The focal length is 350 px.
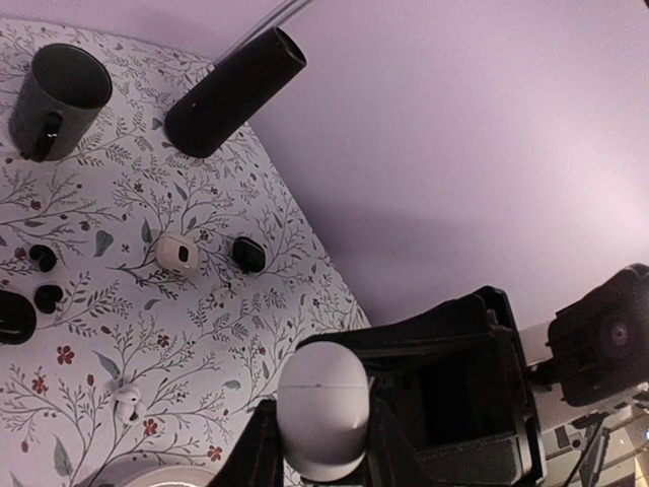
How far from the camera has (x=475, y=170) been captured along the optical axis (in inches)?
24.58

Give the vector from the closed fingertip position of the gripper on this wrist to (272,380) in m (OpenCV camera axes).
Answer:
(-0.061, 0.124, 0.310)

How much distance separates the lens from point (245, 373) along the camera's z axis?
37.6 centimetres

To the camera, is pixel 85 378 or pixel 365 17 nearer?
pixel 85 378

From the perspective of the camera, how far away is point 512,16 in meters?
0.52

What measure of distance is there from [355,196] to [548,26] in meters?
0.55

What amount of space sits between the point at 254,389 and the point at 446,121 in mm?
574

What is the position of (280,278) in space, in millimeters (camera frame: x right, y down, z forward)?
(-63, 61, 532)

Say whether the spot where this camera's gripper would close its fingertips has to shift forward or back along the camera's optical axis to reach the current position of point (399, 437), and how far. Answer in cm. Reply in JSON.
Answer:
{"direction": "back", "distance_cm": 2.2}

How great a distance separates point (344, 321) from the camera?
63.1 cm

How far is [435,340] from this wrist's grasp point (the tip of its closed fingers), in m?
0.06

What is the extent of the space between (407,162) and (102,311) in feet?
1.93

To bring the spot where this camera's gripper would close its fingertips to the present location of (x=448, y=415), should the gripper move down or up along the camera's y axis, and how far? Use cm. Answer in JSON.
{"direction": "down", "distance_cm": 3.1}

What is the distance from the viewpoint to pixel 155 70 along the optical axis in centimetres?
49.5

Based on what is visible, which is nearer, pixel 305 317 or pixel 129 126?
pixel 129 126

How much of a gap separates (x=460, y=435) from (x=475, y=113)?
0.62 metres

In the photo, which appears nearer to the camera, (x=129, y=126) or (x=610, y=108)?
(x=129, y=126)

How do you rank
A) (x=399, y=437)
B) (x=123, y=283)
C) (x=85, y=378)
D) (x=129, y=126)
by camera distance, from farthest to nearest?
(x=129, y=126)
(x=123, y=283)
(x=85, y=378)
(x=399, y=437)

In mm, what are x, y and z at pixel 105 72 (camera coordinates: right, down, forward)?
(-215, -167, 273)

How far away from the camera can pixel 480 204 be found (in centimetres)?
63.7

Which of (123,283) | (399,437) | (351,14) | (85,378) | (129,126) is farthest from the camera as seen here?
(351,14)

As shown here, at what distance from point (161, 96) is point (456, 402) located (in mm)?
555

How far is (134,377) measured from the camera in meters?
0.26

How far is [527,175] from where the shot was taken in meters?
0.59

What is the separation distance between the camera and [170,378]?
0.29 metres

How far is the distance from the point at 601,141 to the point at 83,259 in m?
0.85

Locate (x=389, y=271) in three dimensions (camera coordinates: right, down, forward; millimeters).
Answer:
(148, 69, 732)
